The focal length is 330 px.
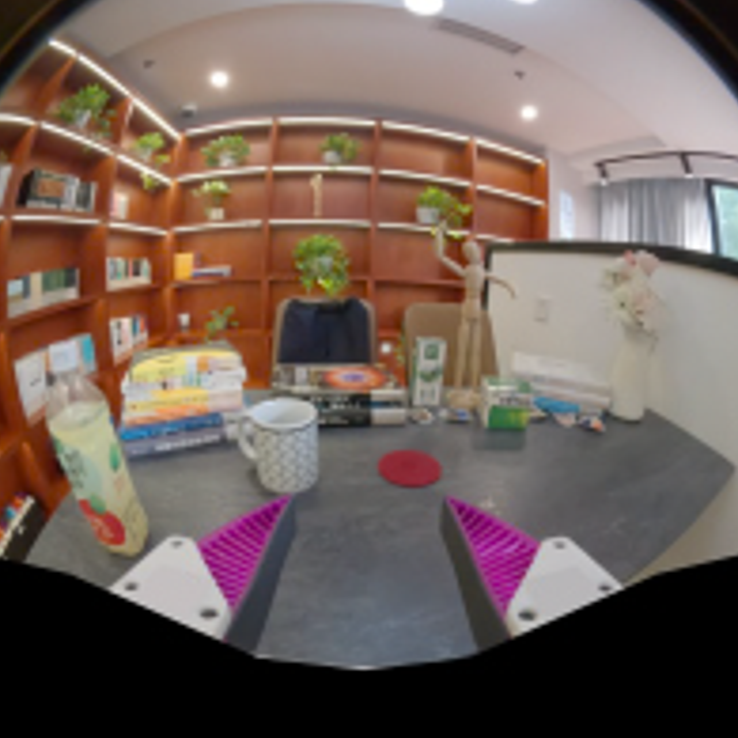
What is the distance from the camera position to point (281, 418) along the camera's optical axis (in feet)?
1.341

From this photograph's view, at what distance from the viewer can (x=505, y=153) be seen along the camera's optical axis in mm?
2259

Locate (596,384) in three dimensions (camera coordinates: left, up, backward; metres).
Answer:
(-0.484, -0.032, -0.581)

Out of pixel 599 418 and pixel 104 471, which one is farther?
pixel 599 418

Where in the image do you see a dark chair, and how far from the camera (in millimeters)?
(323,331), 1174 millimeters

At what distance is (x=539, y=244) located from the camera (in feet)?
3.566

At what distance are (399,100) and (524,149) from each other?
123.5 centimetres

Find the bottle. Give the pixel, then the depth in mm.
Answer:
(96, 456), 197 mm

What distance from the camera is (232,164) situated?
197.4 cm

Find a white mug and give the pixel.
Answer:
(281,444)

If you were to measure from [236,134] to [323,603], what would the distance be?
2.944 meters

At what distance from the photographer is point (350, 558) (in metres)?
0.280

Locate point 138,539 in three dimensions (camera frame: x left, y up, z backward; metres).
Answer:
(0.231, -0.171, -0.235)

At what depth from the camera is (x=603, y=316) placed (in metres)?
0.806

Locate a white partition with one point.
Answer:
(702, 353)

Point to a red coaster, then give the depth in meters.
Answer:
(410, 471), 0.431 meters

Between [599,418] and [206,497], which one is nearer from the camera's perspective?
[206,497]

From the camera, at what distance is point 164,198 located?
2033 millimetres

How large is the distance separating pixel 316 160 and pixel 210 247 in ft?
3.586

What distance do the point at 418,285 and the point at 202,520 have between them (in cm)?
256.3

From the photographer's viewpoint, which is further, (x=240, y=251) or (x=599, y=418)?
(x=240, y=251)

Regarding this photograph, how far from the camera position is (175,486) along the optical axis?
0.350m
